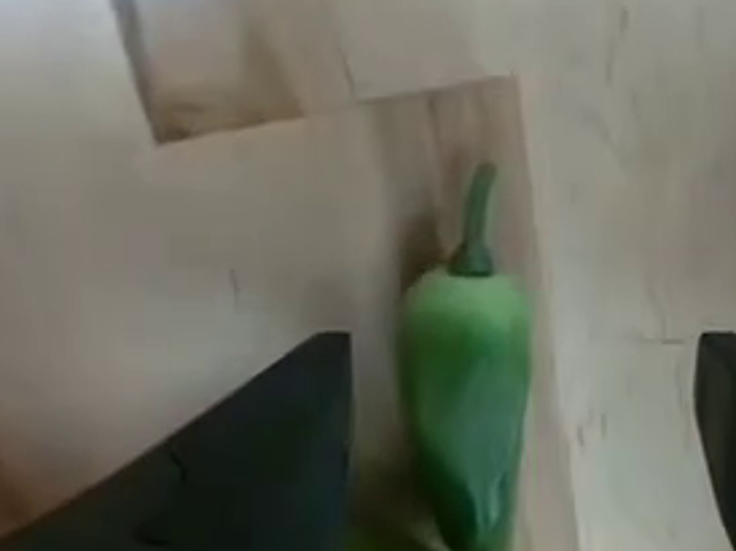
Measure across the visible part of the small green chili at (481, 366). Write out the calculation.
Real span ≈ 1.7 cm
Opposite edges: (398, 366), (530, 366)
Apparent span = 530 − 398 = 132 px
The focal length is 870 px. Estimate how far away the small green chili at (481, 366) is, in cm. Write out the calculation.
Distance from the camera = focal length × real span / apparent span = 870 × 1.7 / 132 = 11.2 cm
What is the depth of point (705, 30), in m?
0.107
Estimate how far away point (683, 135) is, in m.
0.113
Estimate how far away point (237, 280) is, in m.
0.110
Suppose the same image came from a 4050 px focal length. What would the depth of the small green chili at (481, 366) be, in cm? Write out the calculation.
Distance from the camera = focal length × real span / apparent span = 4050 × 1.7 / 132 = 52.2 cm
